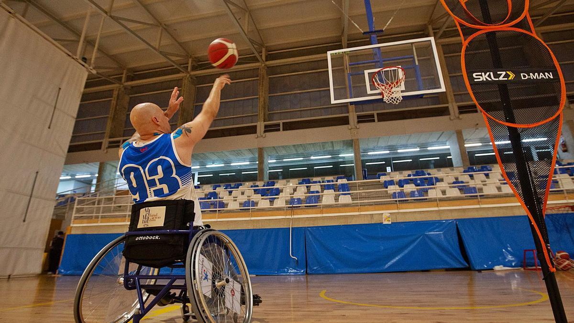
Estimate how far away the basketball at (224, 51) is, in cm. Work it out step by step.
Edge pixels: (207, 53), (238, 53)
Actual span ≈ 25.3 cm
Span in pixels = 238 - 207 = 31 px
Focal length ≈ 280 px
Depth = focal length × actual span / span in pixels = 280 × 25.3 / 31 = 228.5 cm
